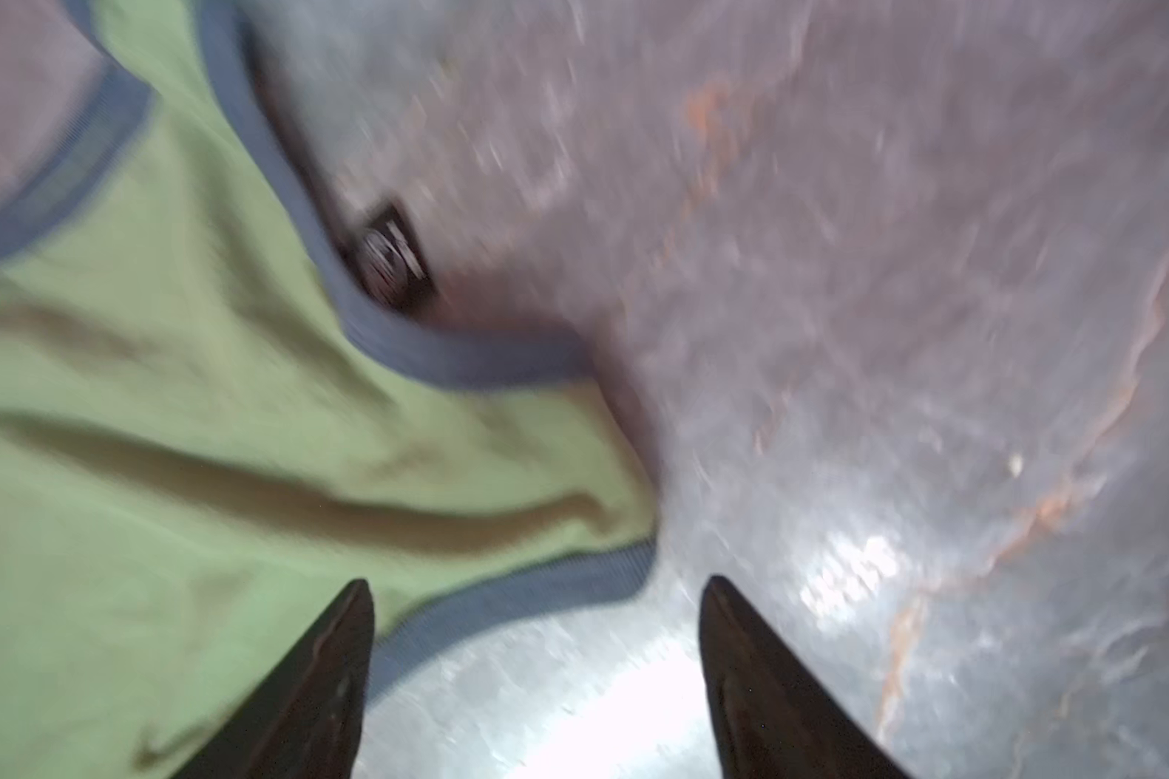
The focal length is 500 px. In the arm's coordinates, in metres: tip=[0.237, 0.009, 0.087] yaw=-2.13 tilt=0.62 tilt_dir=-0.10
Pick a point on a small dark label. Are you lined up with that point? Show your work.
Small dark label: at (393, 260)
Spot straight below the gripper: (595, 502)
Error right in the image ≈ -0.078 m
Error up in the image ≈ 0.082 m
Image right, in the arm's axes = (cos(yaw), sin(yaw)) = (cos(-2.13), sin(-2.13)) = (-0.531, -0.848)
Image up, in the arm's axes = (-sin(yaw), cos(yaw)) = (0.848, -0.531)
Move = error right * image right + error up * image up = -0.078 * (-0.531, -0.848) + 0.082 * (0.848, -0.531) = (0.111, 0.023) m
New position = tip + move = (0.237, 0.009) + (0.111, 0.023) = (0.348, 0.032) m
Length of the move = sqrt(0.111^2 + 0.023^2) = 0.113 m
Lined up (within 0.02 m)? 0.113 >= 0.02, so no
